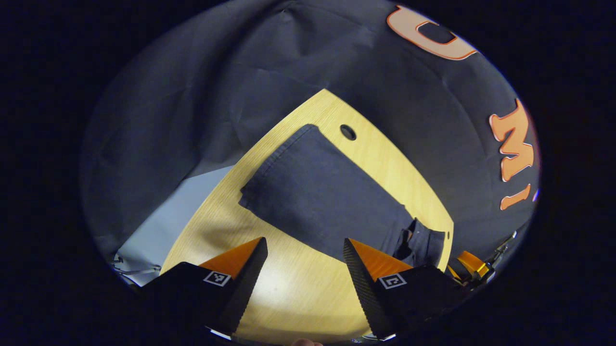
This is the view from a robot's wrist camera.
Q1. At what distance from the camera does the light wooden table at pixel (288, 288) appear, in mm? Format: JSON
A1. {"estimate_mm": 172}

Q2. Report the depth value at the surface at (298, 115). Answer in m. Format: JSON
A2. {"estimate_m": 0.334}

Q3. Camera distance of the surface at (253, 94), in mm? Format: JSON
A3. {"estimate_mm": 535}

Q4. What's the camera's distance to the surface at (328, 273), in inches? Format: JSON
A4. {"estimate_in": 8.2}

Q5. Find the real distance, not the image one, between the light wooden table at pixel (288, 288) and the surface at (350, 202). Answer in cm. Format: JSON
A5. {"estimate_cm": 21.0}

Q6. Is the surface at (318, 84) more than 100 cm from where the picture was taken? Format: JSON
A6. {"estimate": false}

